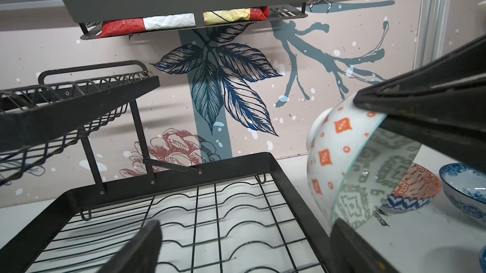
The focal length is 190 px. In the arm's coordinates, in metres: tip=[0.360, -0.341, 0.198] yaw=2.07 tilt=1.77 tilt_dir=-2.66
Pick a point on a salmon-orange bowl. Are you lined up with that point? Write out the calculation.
Salmon-orange bowl: pixel (416, 189)
Where the gripper would land if it went straight down: below the image
Gap right in the image ≈ 0.293 m
Gap up in the image ≈ 0.210 m
Image right, in the arm's axes = (cos(yaw), sin(yaw)) = (cos(2.07), sin(2.07)) = (-0.479, 0.878)
Image up, in the arm's axes = (-sin(yaw), cos(yaw)) = (-0.878, -0.479)
Move = gap right × image right + gap up × image up = 0.293 × (-0.479, 0.878) + 0.210 × (-0.878, -0.479) = (-0.325, 0.157) m
Target = tip + move = (0.360, -0.341) + (-0.325, 0.157) = (0.035, -0.184) m
Distance to move = √((-0.325)² + 0.157²) = 0.361 m
Lined up (within 0.02 m)? 0.361 ≥ 0.02, so no
